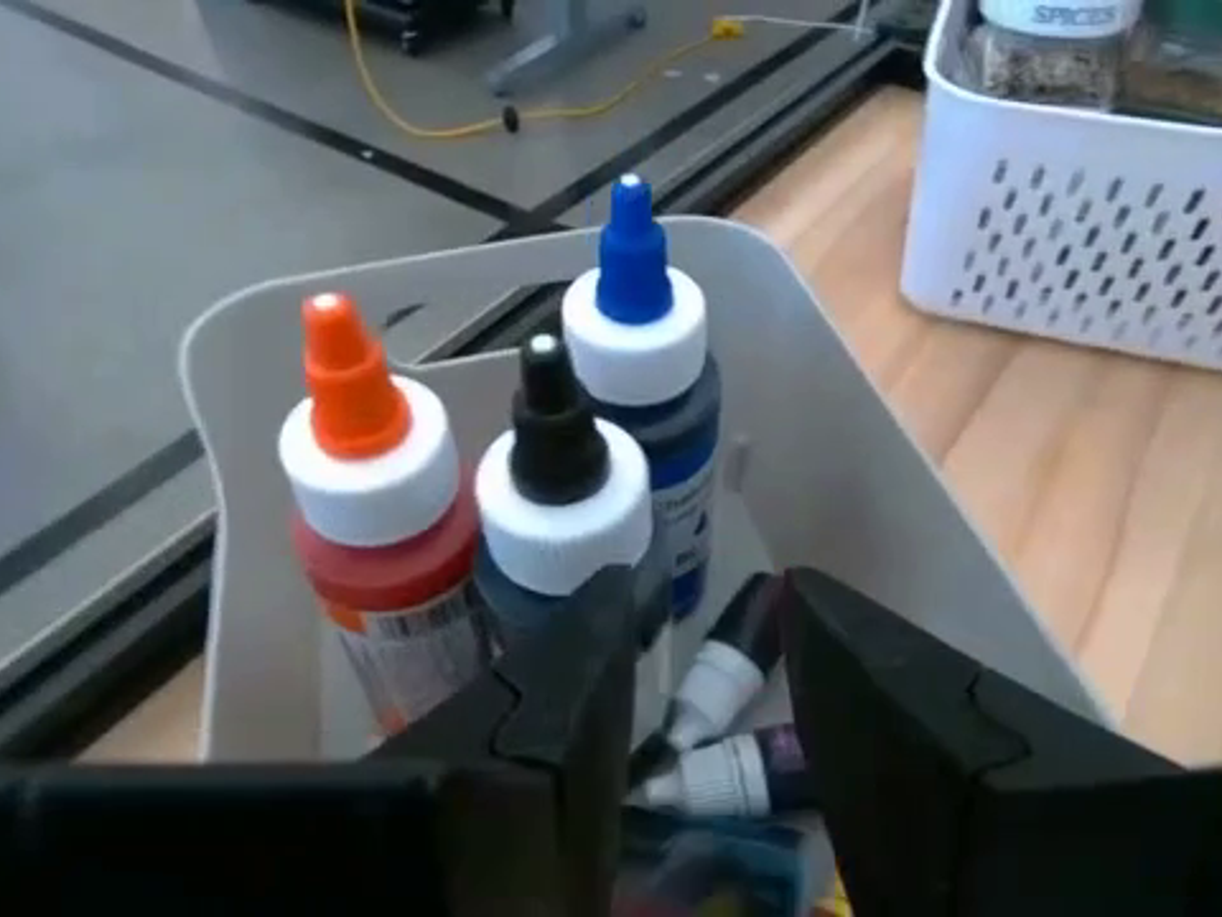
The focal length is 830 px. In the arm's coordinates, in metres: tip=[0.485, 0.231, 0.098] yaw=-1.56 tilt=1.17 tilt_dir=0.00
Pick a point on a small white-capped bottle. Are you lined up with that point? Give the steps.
Small white-capped bottle: pixel (721, 778)
Where the gripper would land if it went straight down: (688, 841)
Error right in the picture ≈ 0.007 m
Error up in the picture ≈ 0.013 m
Picture right, in the arm's axes = (cos(yaw), sin(yaw)) = (cos(-1.56), sin(-1.56)) = (0.011, -1.000)
Picture up, in the arm's axes = (-sin(yaw), cos(yaw)) = (1.000, 0.011)
Move = error right × picture right + error up × picture up = 0.007 × (0.011, -1.000) + 0.013 × (1.000, 0.011) = (0.013, -0.007) m
Goal = tip + move = (0.485, 0.231) + (0.013, -0.007) = (0.498, 0.224) m
Distance to move = √(0.013² + (-0.007)²) = 0.015 m
Lined up (within 0.02 m)? 0.015 < 0.02, so yes
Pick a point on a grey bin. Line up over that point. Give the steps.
Grey bin: pixel (838, 383)
Where the gripper would land if it went straight down: (688, 841)
Error right in the picture ≈ 0.035 m
Error up in the picture ≈ 0.082 m
Picture right, in the arm's axes = (cos(yaw), sin(yaw)) = (cos(-1.56), sin(-1.56)) = (0.011, -1.000)
Picture up, in the arm's axes = (-sin(yaw), cos(yaw)) = (1.000, 0.011)
Move = error right × picture right + error up × picture up = 0.035 × (0.011, -1.000) + 0.082 × (1.000, 0.011) = (0.082, -0.034) m
Goal = tip + move = (0.485, 0.231) + (0.082, -0.034) = (0.567, 0.197) m
Distance to move = √(0.082² + (-0.034)²) = 0.089 m
Lined up before the move (within 0.02 m)? 0.089 ≥ 0.02, so no
